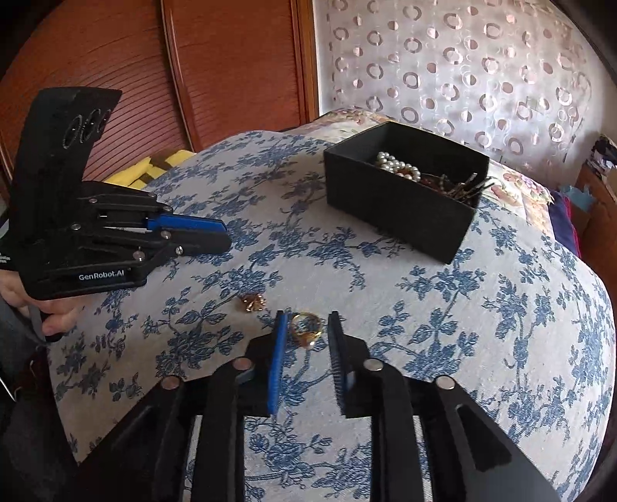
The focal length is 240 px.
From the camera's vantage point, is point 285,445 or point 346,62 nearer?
point 285,445

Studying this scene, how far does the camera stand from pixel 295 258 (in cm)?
18.4

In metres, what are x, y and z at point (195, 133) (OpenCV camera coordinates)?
(-0.441, -0.499, 0.767)

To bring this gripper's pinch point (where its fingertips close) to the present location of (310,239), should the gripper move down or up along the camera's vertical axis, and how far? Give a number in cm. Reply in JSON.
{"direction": "up", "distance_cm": 5.4}

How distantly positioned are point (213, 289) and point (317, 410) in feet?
0.37

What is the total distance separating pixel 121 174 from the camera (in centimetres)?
46.3

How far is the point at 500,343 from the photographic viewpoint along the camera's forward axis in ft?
0.39

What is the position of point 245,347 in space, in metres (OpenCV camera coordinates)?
(-0.039, 0.055, 0.139)

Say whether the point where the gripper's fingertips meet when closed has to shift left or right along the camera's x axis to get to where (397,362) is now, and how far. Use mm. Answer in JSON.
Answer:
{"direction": "right", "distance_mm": 52}

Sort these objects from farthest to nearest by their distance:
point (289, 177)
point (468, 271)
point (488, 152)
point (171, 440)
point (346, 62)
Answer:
point (346, 62) > point (488, 152) > point (289, 177) > point (468, 271) > point (171, 440)

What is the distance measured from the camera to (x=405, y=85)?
1.43 m

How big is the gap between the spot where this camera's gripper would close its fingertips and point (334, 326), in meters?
0.02

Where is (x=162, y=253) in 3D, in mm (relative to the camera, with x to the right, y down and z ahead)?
(-81, -4, 117)

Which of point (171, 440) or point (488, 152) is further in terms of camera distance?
point (488, 152)

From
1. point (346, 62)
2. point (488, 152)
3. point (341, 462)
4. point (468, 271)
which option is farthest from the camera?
point (346, 62)

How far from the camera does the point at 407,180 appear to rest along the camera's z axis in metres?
0.14

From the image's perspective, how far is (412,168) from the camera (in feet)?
0.70

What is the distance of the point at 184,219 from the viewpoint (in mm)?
153

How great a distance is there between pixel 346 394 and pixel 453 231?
0.428 ft

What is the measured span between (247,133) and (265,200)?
25.9cm

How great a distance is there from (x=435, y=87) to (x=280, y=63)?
125.8 centimetres

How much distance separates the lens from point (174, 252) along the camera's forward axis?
130mm

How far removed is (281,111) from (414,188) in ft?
3.94

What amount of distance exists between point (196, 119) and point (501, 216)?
981 mm

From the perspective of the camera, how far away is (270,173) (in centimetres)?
27.7

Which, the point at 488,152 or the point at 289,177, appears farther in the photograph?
the point at 488,152

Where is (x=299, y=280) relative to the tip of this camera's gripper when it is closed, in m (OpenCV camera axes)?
(-0.007, -0.022, 0.041)
